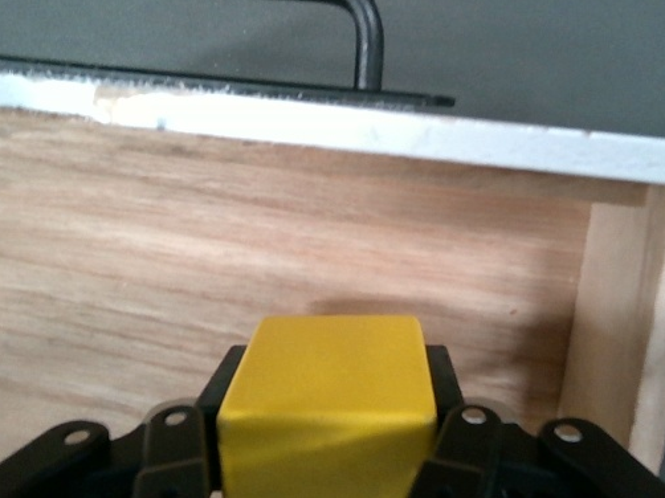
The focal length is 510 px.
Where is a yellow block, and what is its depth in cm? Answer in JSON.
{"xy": [326, 421], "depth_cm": 10.8}
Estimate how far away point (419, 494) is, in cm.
8.4
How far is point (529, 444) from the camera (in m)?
0.111
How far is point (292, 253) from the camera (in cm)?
17.9
